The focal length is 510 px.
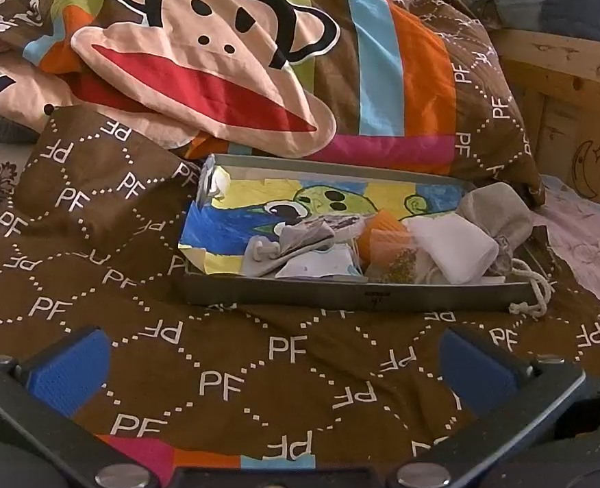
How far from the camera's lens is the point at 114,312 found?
40.6 centimetres

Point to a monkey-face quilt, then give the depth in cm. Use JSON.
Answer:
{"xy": [214, 56], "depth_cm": 62.6}

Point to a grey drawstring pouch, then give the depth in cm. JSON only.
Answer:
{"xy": [495, 214], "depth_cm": 52.4}

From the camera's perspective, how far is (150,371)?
13.99 inches

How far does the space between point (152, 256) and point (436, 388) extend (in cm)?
29.8

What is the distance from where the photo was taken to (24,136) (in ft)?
1.882

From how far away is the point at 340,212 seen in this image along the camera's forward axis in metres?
0.630

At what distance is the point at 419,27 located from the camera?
71.6 centimetres

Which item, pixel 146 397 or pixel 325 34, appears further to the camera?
pixel 325 34

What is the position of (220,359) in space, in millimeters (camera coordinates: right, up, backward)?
(-61, -90, -385)

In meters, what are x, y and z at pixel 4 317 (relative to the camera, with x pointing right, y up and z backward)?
(-0.235, -0.063, -0.358)

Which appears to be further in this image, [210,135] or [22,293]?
[210,135]

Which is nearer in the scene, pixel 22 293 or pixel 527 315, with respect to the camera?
pixel 22 293

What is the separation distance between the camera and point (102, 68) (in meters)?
0.559

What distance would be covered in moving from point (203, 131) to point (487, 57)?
0.454 m

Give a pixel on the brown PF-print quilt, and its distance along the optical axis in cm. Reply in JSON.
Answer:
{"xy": [146, 323], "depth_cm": 40.3}

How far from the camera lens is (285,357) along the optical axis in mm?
399

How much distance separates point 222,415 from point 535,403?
0.283 metres

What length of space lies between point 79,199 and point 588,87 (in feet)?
2.782

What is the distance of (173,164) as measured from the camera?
1.995 feet

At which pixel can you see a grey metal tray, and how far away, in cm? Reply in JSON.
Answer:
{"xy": [338, 297], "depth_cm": 45.3}
